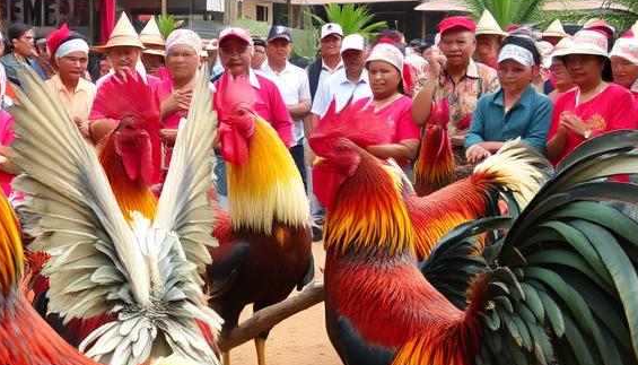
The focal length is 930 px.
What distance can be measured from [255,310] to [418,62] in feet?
19.2

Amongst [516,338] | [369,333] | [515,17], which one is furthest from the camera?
[515,17]

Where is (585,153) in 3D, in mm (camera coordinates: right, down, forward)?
(822, -92, 3085)

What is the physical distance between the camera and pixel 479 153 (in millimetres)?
6454

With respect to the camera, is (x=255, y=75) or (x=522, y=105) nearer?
(x=522, y=105)

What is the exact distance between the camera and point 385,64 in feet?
22.3

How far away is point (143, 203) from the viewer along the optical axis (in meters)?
4.55

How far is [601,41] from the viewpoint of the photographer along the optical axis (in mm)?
6685

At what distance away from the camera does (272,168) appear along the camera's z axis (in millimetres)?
5271

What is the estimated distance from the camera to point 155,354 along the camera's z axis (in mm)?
3154

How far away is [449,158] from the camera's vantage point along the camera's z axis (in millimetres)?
6625

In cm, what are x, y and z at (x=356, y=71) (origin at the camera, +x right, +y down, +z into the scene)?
(36, -115, 983)

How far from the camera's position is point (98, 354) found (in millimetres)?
3079

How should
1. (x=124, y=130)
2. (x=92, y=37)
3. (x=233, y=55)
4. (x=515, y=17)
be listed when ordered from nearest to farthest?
(x=124, y=130) < (x=233, y=55) < (x=92, y=37) < (x=515, y=17)

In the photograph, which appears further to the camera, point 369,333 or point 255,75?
point 255,75

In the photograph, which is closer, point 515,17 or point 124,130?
point 124,130

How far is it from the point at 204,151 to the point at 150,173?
594mm

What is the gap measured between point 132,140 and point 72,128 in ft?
3.38

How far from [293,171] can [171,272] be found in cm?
199

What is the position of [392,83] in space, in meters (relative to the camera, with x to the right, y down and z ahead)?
(0.51, -0.72, 6.88)

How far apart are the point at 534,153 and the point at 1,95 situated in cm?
341

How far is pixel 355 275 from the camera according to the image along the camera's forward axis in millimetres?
3887

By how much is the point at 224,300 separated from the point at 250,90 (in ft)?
4.44
